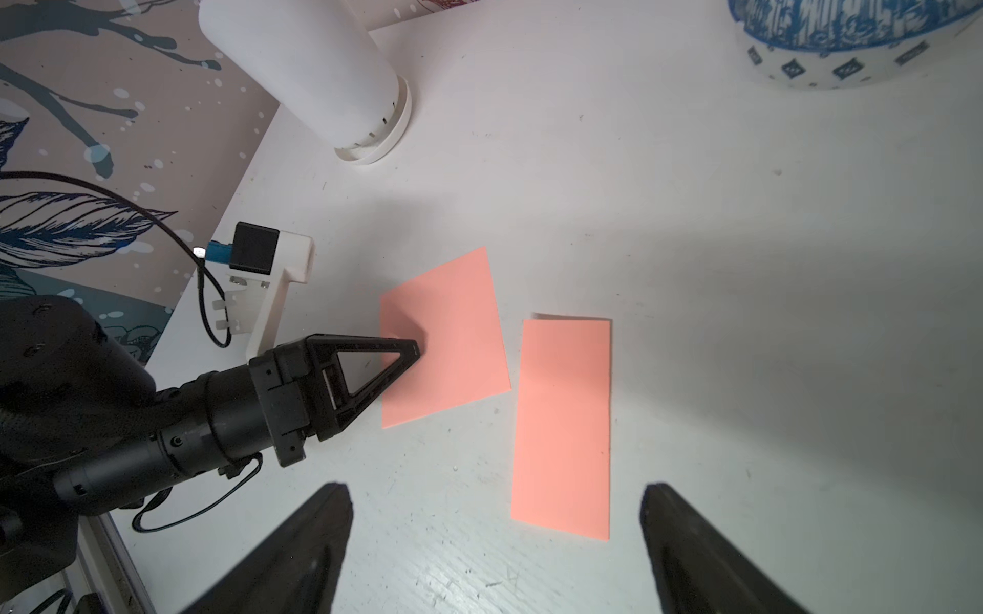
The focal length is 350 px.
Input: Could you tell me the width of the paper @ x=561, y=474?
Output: Around 6.0 centimeters across.
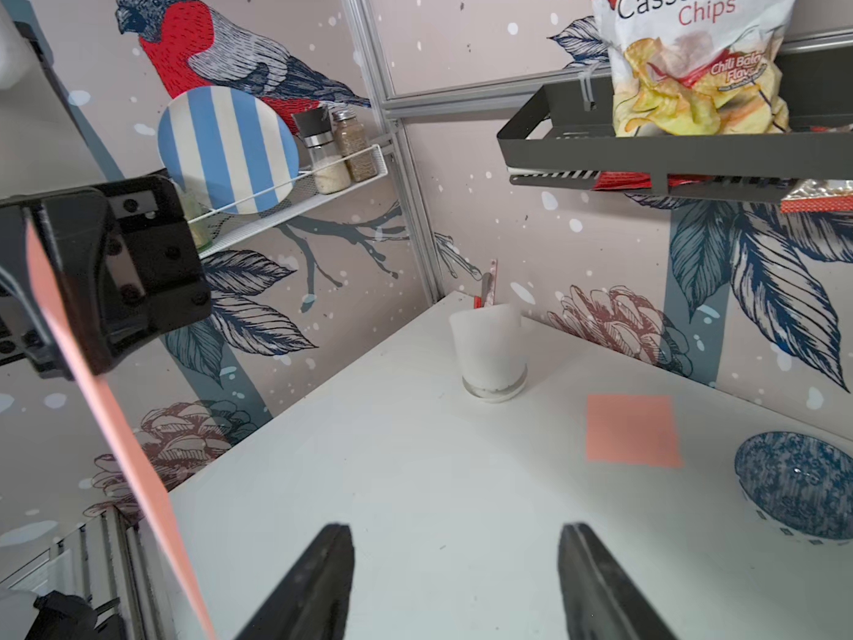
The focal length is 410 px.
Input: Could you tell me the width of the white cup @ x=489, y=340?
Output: Around 10.7 centimeters across.
